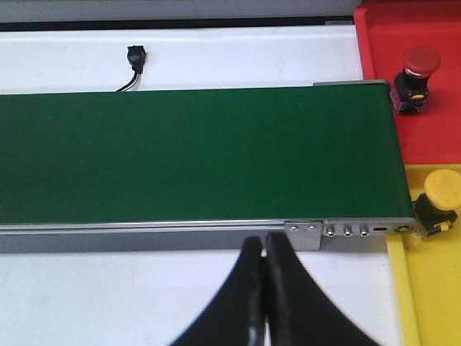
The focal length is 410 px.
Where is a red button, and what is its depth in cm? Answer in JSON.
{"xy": [421, 58], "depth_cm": 42.3}
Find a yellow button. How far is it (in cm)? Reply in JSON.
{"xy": [449, 190], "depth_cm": 34.3}
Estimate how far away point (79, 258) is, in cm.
40.9
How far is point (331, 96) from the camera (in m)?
0.412
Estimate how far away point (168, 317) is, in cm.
37.5
